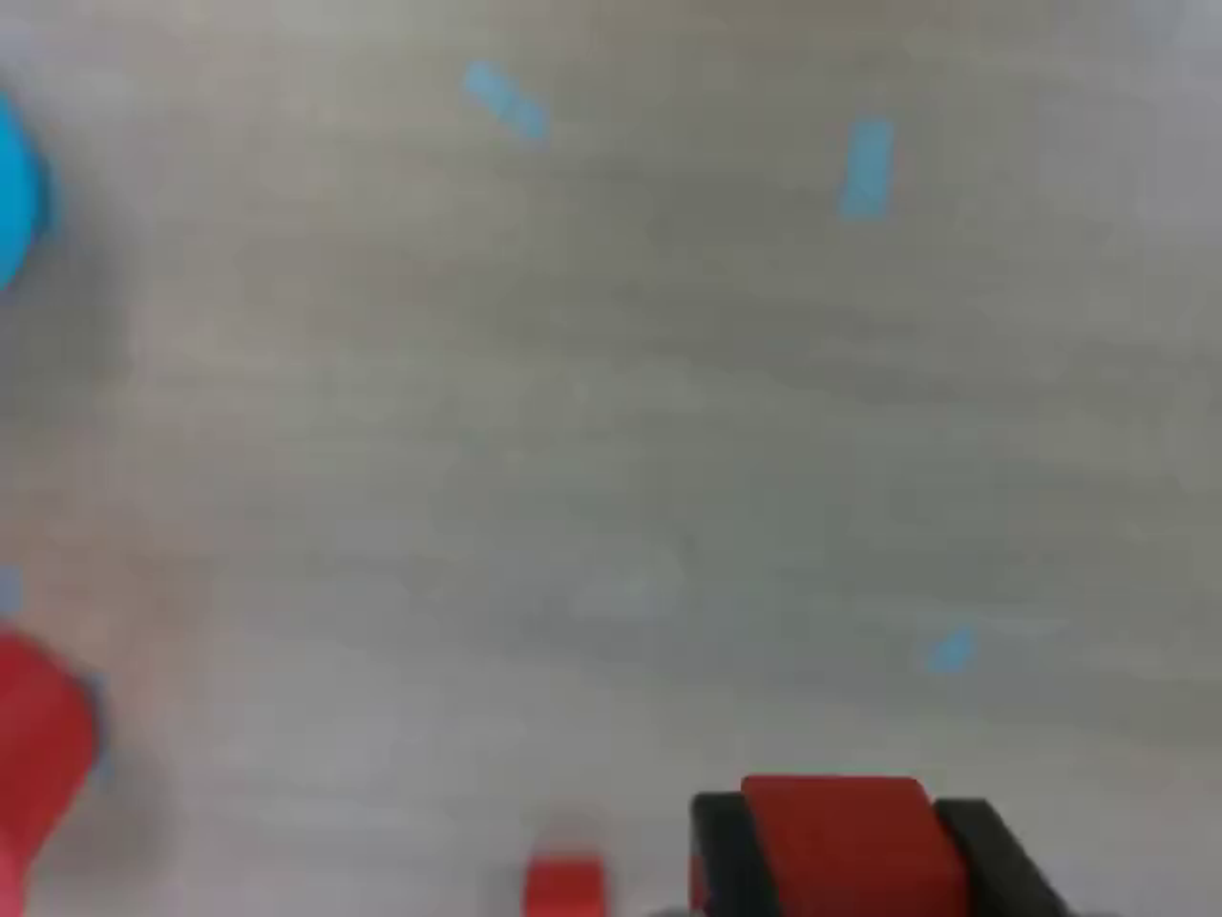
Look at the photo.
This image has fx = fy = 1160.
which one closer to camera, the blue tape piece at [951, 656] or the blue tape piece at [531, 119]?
the blue tape piece at [531, 119]
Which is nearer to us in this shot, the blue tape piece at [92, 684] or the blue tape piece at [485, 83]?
the blue tape piece at [485, 83]
